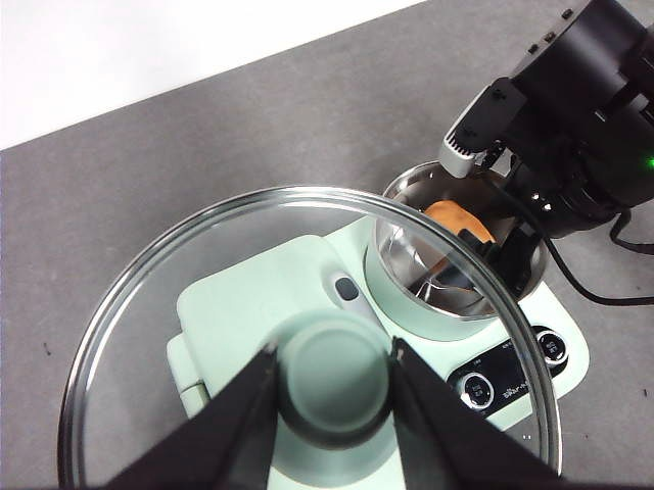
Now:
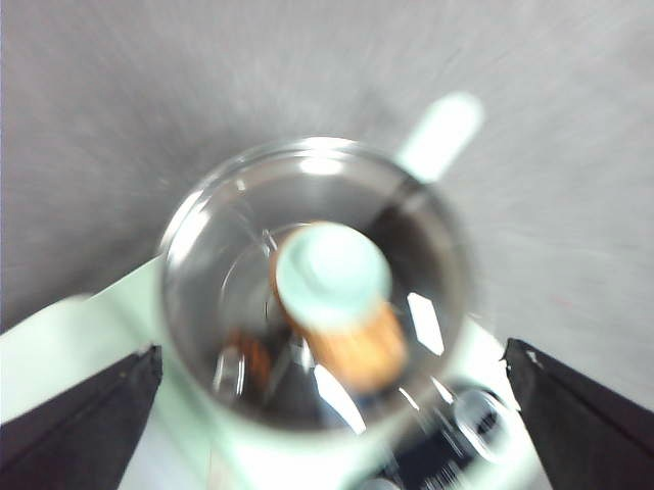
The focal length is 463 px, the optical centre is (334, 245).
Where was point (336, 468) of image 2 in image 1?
[449, 356]
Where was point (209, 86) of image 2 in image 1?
[377, 130]
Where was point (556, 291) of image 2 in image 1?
[610, 291]
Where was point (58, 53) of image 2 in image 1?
[288, 102]
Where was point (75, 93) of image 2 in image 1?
[297, 127]
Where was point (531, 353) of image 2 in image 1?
on the gripper
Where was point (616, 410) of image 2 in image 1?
on the gripper
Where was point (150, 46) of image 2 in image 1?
[343, 103]
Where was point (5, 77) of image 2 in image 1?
[257, 113]
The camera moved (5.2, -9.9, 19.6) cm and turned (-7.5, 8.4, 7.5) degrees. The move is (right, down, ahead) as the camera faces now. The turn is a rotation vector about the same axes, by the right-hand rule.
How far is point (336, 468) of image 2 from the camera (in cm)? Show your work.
Match in image 1: (449, 356)
Lens distortion: small
Corrected for the turn = (449, 356) rotated by (7.5, -8.4, -7.5) degrees = (386, 281)
Parallax in y = 281 - 468 = -187 px
Pixels from centre = 281 - 245 = 36 px
Depth = (focal length * move down - pixels from centre * move ahead) / parallax = (463 * (-9.9) - 36 * 19.6) / (-187) = (-4583.7 - 705.6) / (-187) = -5289.3 / (-187) = 28.3 cm
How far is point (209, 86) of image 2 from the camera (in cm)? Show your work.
Match in image 1: (377, 130)
Lens distortion: small
Corrected for the turn = (377, 130) rotated by (7.5, -8.4, -7.5) degrees = (289, 63)
Parallax in x = 289 - 209 = 80 px
Pixels from centre = 289 - 334 = -45 px
Depth = (focal length * move right - pixels from centre * move ahead) / parallax = (463 * 5.2 - (-45) * 19.6) / 80 = (2407.6 - (-882)) / 80 = 3289.6 / 80 = 41.1 cm
